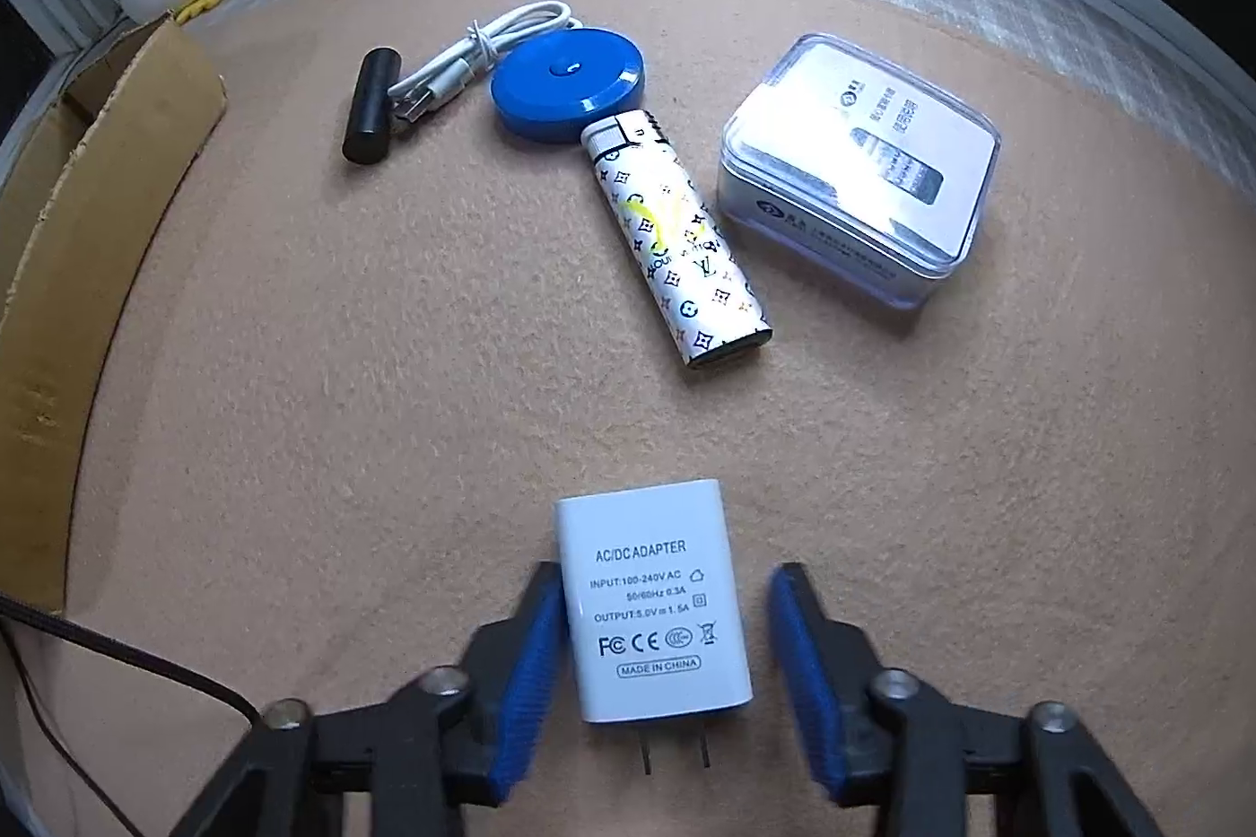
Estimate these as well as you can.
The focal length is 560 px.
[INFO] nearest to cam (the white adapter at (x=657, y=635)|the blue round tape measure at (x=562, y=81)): The white adapter.
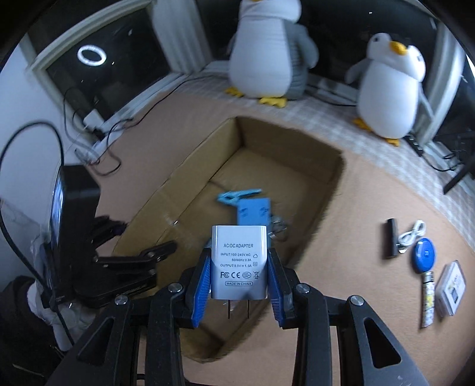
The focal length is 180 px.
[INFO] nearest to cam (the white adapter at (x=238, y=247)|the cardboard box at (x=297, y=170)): The white adapter.
